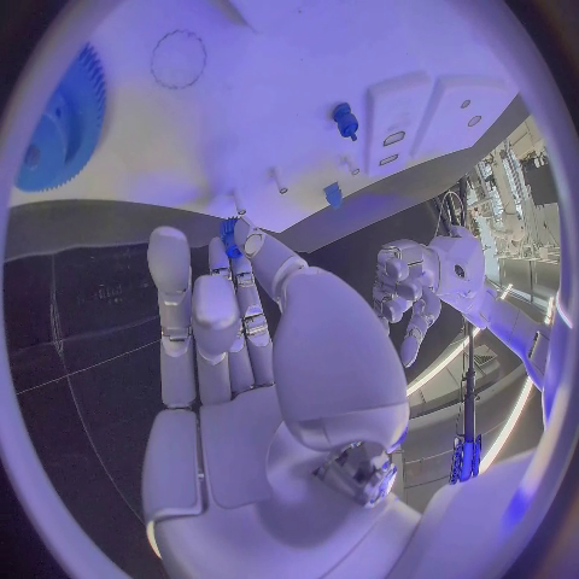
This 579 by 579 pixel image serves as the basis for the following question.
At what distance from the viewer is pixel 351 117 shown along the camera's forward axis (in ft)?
0.268

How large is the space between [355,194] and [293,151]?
0.182 meters

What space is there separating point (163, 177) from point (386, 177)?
0.298 m

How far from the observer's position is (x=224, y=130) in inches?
3.06

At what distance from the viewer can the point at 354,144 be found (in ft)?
0.409

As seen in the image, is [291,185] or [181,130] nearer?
[181,130]

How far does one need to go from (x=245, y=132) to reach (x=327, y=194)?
0.452ft

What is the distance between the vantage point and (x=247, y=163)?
113 millimetres

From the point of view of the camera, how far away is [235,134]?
84mm

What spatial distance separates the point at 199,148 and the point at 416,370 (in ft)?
5.147

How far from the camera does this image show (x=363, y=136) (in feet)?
0.378

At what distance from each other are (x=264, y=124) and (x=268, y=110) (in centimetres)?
1.0

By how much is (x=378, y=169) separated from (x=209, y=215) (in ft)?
0.683

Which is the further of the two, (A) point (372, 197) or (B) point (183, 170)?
(A) point (372, 197)

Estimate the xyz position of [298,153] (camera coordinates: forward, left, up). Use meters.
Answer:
(0.122, -0.013, 0.094)

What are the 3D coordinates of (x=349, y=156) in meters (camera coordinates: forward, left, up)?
(0.143, -0.069, 0.114)

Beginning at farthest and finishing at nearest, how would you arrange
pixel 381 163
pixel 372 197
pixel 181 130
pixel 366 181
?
1. pixel 372 197
2. pixel 366 181
3. pixel 381 163
4. pixel 181 130

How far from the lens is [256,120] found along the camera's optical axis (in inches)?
3.12

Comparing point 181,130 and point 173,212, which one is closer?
point 181,130

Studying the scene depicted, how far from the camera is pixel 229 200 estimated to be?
0.152m

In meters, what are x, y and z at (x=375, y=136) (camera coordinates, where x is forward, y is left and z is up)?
(0.107, -0.082, 0.109)

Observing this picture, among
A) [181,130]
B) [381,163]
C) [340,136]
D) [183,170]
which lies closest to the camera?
[181,130]

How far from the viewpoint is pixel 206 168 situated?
9.9 centimetres
